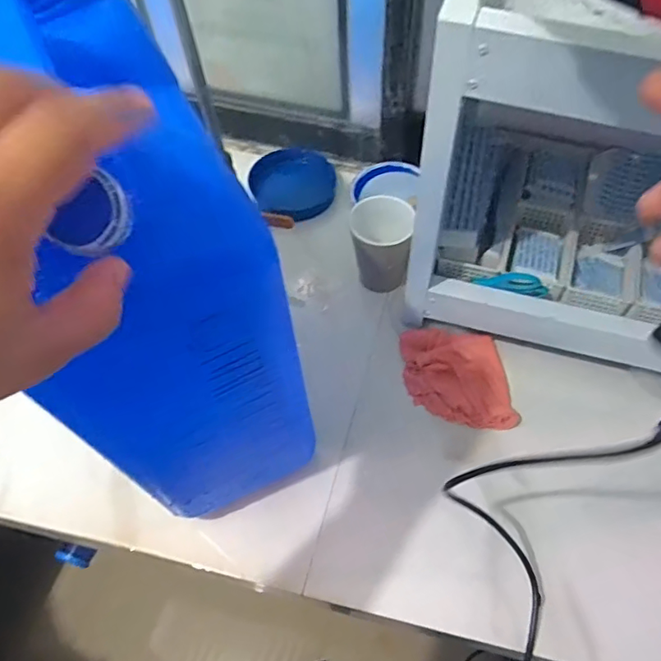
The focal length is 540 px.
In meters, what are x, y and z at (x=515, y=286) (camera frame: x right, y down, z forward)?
(0.210, -0.045, 0.596)

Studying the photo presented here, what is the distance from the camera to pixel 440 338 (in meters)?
0.646

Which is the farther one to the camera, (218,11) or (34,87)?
(218,11)

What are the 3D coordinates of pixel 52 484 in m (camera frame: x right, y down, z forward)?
(-0.303, 0.175, 0.605)

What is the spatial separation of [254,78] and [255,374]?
552 mm

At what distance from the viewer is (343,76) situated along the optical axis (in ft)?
2.481

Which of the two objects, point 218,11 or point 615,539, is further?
point 218,11

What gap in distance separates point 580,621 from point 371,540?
0.228 meters

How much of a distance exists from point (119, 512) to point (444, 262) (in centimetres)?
45.8

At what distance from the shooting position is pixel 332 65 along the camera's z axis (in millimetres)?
752

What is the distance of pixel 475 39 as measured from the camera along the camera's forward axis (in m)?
0.398

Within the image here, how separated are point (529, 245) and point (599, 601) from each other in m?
0.415

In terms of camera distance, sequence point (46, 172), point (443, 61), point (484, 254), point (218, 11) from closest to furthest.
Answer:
1. point (46, 172)
2. point (443, 61)
3. point (484, 254)
4. point (218, 11)

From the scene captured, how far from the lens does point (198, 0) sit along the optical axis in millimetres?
747

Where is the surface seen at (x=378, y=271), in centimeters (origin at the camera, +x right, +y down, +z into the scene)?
(6.5, -6.9, 68.6)

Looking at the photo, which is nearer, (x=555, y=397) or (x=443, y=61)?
(x=443, y=61)

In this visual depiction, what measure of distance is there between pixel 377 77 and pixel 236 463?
0.530 m

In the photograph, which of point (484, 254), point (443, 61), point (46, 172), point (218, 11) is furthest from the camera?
point (218, 11)

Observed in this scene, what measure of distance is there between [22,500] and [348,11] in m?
0.672

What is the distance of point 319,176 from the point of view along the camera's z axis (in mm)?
826

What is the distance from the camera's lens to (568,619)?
1.610 ft

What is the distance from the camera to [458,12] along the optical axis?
0.399 metres

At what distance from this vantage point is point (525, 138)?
2.397ft
